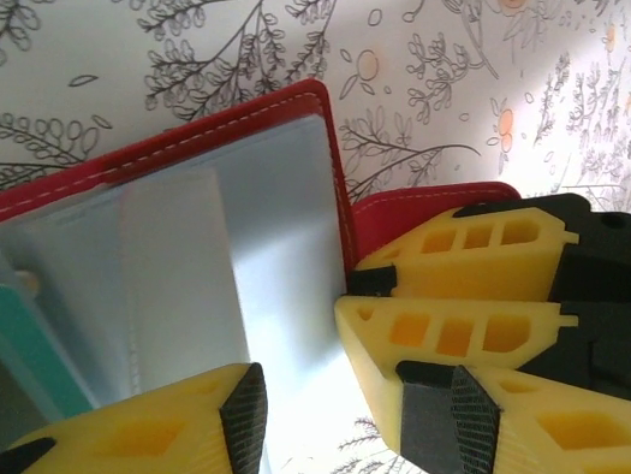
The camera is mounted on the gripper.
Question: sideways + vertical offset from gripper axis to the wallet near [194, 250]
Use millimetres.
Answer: In the end effector's frame, pointing the fingers straight at the wallet near [194, 250] calls for a shift of 33 mm left and 26 mm up.

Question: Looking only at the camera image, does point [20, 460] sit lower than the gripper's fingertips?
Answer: Yes.

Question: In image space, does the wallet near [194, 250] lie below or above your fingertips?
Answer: In the frame, the wallet near [194, 250] is above the fingertips.

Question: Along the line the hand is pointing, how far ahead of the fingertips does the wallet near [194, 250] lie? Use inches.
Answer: Counting only the direction the gripper points, the wallet near [194, 250] is ahead of the jaw tips by 0.3 in.

